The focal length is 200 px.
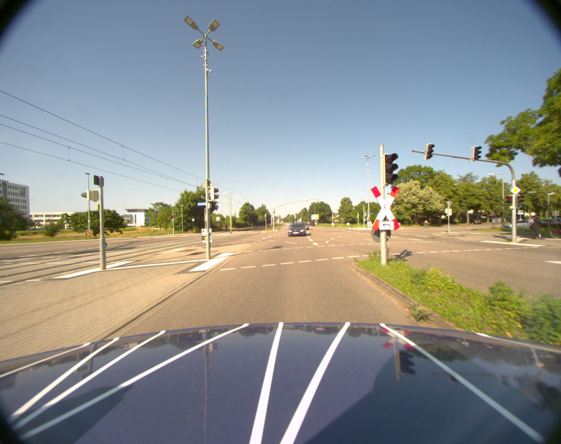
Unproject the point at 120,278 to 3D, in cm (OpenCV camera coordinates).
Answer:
(-531, 180, 650)

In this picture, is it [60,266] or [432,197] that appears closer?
[60,266]

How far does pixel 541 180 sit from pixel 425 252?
3342 inches

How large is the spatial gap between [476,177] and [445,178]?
2613cm

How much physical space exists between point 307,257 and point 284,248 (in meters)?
3.19

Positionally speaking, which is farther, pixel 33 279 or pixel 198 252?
pixel 198 252

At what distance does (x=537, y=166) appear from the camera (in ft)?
42.5

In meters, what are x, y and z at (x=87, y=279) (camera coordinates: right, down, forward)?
(-6.44, 1.85, 6.53)

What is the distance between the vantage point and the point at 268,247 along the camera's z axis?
1295 centimetres

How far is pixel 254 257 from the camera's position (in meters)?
9.47

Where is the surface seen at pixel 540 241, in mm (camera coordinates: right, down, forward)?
(17548, 1157, 13367)

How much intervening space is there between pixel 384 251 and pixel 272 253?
5.78m

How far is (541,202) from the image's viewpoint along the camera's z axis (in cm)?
5421

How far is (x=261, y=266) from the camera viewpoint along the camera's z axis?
7.51 meters

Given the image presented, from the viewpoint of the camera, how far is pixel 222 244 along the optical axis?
55.0ft

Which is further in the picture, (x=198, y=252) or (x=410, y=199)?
(x=410, y=199)

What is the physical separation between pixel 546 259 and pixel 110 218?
2195 inches

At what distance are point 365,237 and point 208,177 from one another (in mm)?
14869

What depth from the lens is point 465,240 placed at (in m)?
15.9

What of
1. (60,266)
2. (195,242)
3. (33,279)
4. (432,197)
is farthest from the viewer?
(432,197)

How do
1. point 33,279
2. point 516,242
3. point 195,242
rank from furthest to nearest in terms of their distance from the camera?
point 195,242 → point 516,242 → point 33,279

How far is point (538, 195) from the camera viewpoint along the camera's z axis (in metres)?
53.5

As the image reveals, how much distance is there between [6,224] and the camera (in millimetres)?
50503
